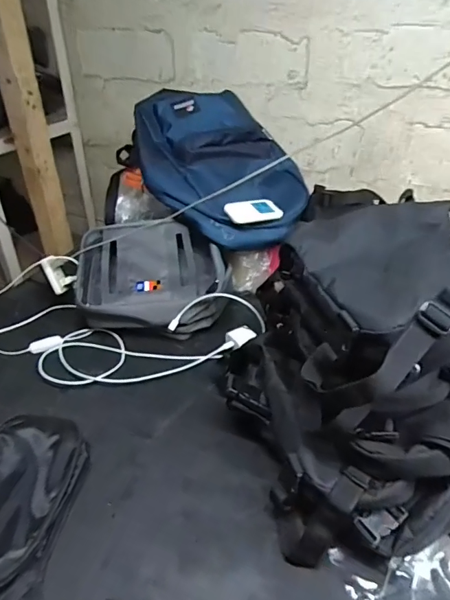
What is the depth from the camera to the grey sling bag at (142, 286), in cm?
88.5
